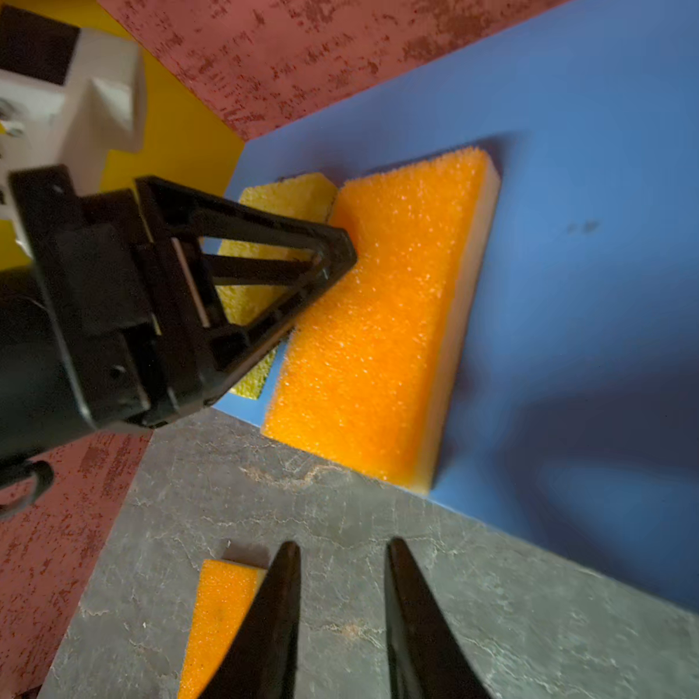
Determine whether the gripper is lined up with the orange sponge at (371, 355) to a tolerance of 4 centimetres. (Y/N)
Y
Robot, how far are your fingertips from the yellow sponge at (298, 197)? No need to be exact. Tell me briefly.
18 centimetres away.
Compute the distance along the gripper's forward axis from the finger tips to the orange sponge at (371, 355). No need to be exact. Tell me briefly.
Around 6 centimetres forward.
